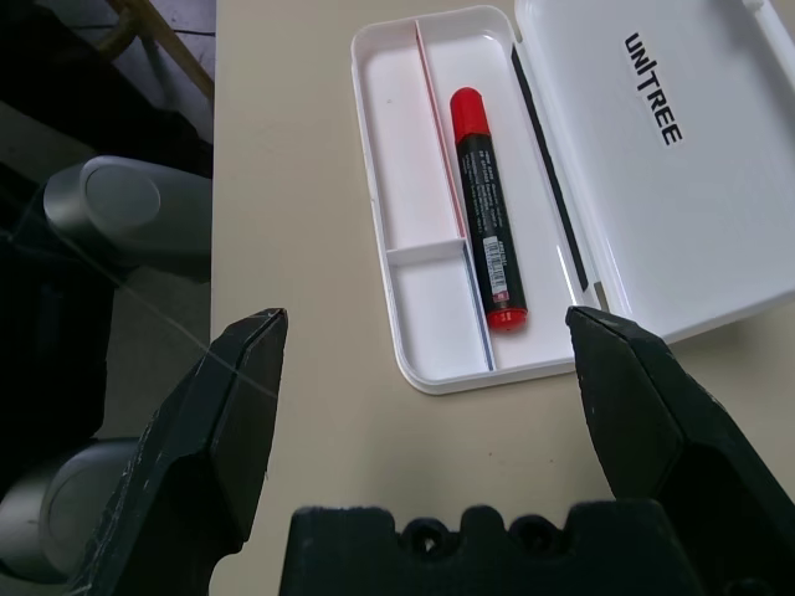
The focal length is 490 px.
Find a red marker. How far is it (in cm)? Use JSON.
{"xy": [488, 205], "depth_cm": 22.0}
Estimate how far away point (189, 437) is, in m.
0.075
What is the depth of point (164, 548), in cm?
6.7
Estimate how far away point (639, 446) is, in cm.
8.8
